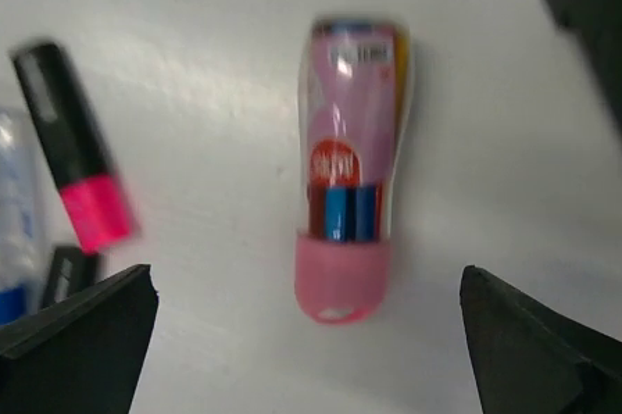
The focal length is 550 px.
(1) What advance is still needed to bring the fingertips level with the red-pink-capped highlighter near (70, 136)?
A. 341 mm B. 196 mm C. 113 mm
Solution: C
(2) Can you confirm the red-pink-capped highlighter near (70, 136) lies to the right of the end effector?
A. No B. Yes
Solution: A
